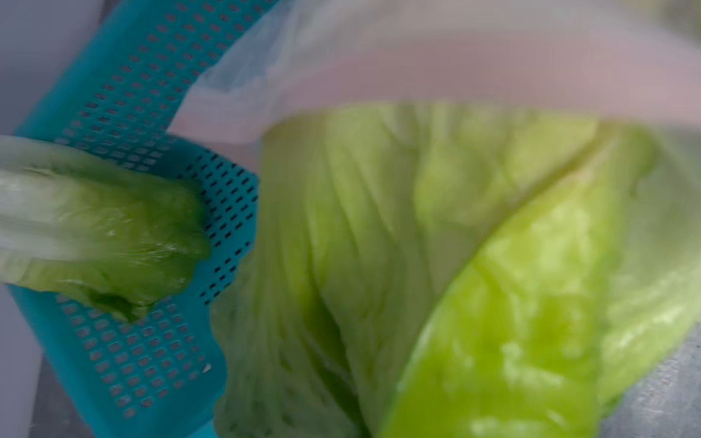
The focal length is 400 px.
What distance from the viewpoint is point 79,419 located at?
55.8cm

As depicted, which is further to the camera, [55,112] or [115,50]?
[55,112]

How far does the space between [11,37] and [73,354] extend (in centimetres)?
28.3

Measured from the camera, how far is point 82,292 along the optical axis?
0.382 meters

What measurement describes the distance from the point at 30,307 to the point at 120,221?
10.7cm

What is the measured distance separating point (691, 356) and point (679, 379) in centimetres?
2.0

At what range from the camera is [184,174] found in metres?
0.446

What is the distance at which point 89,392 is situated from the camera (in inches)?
14.84

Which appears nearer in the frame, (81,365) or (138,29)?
(138,29)

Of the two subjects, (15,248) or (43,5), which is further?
(43,5)

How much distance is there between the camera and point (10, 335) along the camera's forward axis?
1.859 feet

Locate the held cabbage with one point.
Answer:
(452,281)

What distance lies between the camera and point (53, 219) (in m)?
0.339

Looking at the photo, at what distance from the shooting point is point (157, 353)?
1.390ft

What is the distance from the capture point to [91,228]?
1.151ft

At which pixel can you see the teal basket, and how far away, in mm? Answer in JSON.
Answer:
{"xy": [157, 61], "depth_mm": 349}

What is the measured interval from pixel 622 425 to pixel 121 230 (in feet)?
1.396

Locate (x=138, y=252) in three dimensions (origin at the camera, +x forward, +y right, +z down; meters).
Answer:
(0.372, -0.163, 0.026)

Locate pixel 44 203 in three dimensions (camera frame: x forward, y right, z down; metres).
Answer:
(0.336, -0.204, -0.009)
